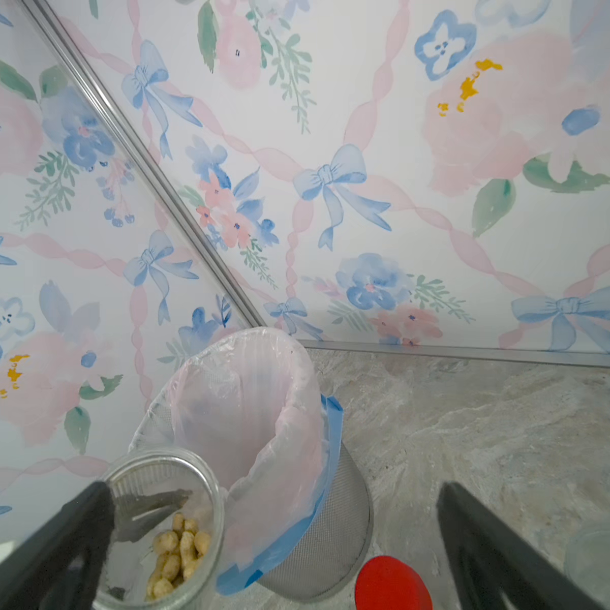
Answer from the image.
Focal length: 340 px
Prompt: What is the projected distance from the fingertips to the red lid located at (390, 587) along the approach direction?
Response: The approach-axis offset between the TCP and the red lid located at (390, 587) is 12.3 centimeters.

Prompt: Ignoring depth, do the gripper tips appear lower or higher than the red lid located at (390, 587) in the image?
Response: The gripper tips are higher in the image.

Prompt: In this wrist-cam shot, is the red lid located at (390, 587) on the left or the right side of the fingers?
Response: Relative to the gripper, the red lid located at (390, 587) is on the right.

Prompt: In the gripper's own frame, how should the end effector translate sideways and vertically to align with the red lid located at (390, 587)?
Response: In the end effector's frame, pointing the fingers straight at the red lid located at (390, 587) calls for a shift of 10.8 centimeters to the right and 29.4 centimeters down.

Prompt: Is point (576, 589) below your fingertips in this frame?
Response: Yes.

